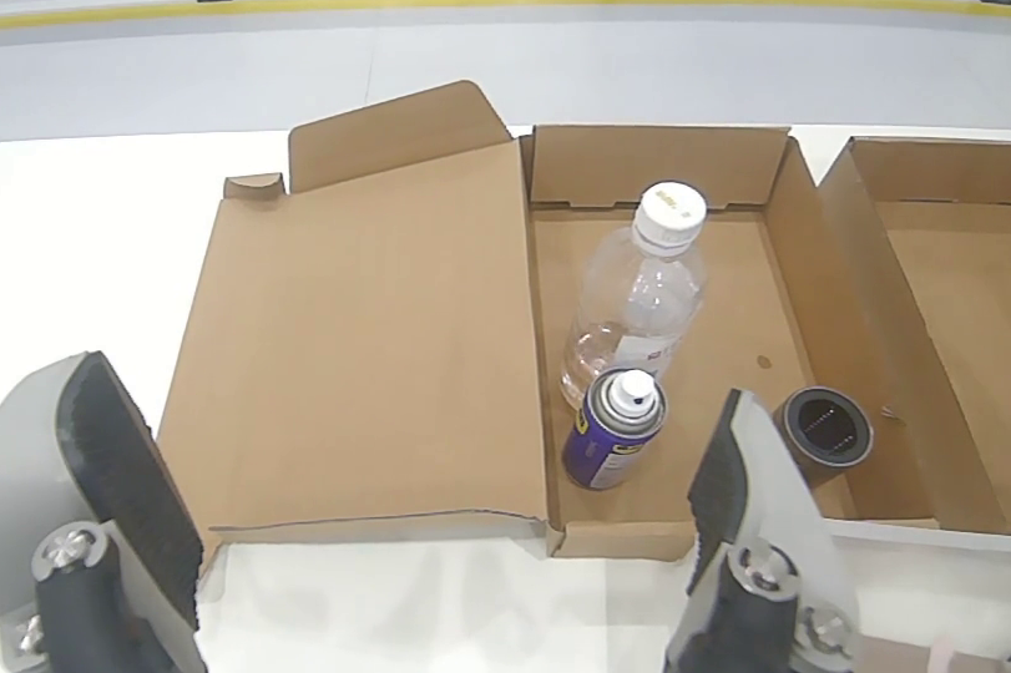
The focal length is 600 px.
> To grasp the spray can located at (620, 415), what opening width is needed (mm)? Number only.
39
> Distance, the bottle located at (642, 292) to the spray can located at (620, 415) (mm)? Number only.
65
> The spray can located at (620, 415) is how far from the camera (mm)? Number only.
312
